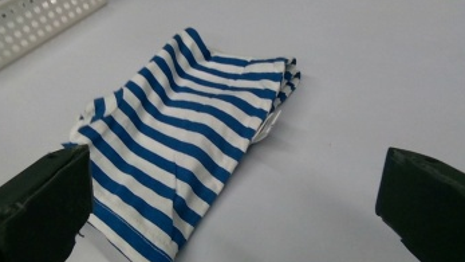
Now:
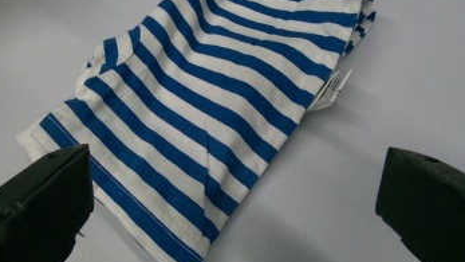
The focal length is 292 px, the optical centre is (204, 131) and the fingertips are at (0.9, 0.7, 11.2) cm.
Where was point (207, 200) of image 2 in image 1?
[175, 213]
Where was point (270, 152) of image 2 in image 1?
[224, 174]
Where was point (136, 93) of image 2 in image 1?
[119, 137]
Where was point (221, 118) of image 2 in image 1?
[186, 151]
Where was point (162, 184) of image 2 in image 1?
[139, 203]
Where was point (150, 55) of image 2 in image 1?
[131, 109]
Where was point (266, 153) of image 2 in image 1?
[221, 176]
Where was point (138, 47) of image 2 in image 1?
[121, 103]
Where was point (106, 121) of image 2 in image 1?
[94, 159]
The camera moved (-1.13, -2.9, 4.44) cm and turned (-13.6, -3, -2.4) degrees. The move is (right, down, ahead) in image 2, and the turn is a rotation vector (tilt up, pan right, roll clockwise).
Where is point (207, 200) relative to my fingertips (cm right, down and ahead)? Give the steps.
Match in image 1: (175, 213)
Lens distortion: small
With the camera's turn undone = (175, 213) rotated by (13.6, 3, 2.4) degrees = (189, 141)
Parallax in y = 141 - 200 = -59 px
Pixels from centre = 141 - 131 = 10 px
Depth = (focal length * move down - pixels from centre * move ahead) / parallax = (292 * (-2.9) - 10 * 4.44) / (-59) = (-846.8 - 44.4) / (-59) = -891.2 / (-59) = 15.1 cm
Right of the camera = (x - centre x) * depth / focal length = (207 - 204) * 15.1 / 292 = 0.2 cm
Down from the camera = (y - centre y) * depth / focal length = (200 - 131) * 15.1 / 292 = 3.6 cm
From the fingertips = (right, down, depth) - fingertips = (0.2, 3.6, 15.1) - (0.9, 0.7, 11.2) = (-0.7, 2.9, 3.9) cm
Between the fingers? no
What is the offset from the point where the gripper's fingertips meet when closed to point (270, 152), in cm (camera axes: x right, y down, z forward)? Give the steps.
Match in image 1: (224, 174)
Lens distortion: small
With the camera's turn undone = (224, 174) rotated by (13.6, 3, 2.4) degrees = (239, 105)
Parallax in y = 105 - 152 = -47 px
Pixels from centre = 105 - 131 = -26 px
Depth = (focal length * move down - pixels from centre * move ahead) / parallax = (292 * (-2.9) - (-26) * 4.44) / (-47) = (-846.8 - (-115.44)) / (-47) = -731.36 / (-47) = 15.6 cm
Right of the camera = (x - centre x) * depth / focal length = (270 - 204) * 15.6 / 292 = 3.5 cm
Down from the camera = (y - centre y) * depth / focal length = (152 - 131) * 15.6 / 292 = 1.1 cm
From the fingertips = (right, down, depth) - fingertips = (3.5, 1.1, 15.6) - (0.9, 0.7, 11.2) = (2.6, 0.4, 4.4) cm
Between the fingers? no
